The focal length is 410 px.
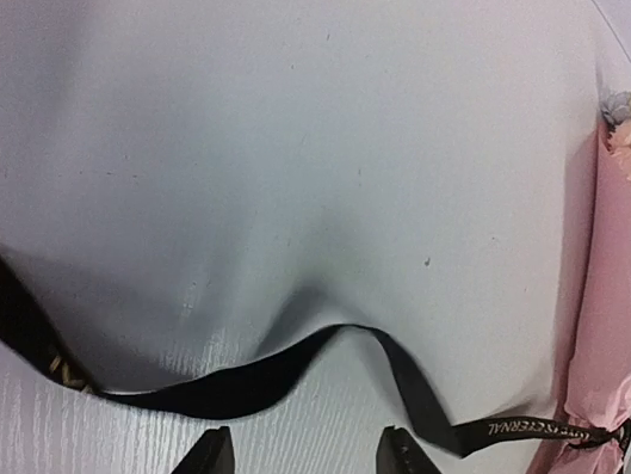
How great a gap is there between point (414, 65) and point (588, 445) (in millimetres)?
347

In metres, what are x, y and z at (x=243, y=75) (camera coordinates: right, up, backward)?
(-0.029, 0.066, -0.156)

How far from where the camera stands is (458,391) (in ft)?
0.760

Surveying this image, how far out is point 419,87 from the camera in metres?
0.205

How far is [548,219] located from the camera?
0.918ft

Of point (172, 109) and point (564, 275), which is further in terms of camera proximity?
point (564, 275)

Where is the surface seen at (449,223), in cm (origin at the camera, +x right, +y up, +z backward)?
(7.5, 0.7, -21.9)

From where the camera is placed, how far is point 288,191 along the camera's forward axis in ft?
0.551

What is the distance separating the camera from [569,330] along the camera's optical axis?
1.027ft

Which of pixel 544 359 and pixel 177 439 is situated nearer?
pixel 177 439

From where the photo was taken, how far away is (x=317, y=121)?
0.571 ft

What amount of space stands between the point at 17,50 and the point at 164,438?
0.527 ft

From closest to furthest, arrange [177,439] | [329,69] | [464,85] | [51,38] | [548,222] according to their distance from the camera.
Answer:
1. [51,38]
2. [177,439]
3. [329,69]
4. [464,85]
5. [548,222]

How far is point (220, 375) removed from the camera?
0.154 meters

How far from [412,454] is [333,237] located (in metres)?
0.114

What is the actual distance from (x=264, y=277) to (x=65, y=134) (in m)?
0.096

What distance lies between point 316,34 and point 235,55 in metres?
0.043

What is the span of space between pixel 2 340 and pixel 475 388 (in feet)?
0.850

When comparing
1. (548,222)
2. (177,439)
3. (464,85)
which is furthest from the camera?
(548,222)

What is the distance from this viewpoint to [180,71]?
0.143 m

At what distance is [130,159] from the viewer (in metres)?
0.136

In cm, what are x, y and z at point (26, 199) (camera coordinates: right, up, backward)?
(-10.1, 1.3, -11.7)

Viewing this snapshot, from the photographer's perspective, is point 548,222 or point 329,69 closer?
point 329,69
